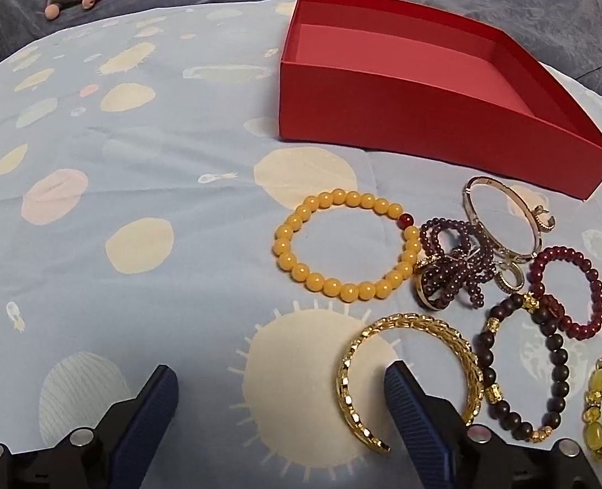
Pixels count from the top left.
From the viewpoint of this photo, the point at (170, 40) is 0.304 metres away.
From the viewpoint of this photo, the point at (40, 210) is 0.159 metres away.
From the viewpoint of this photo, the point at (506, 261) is 0.155 metres away.
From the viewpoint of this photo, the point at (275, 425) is 0.108 metres away.
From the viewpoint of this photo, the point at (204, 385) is 0.115 metres away.
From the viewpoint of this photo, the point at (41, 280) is 0.133 metres away.
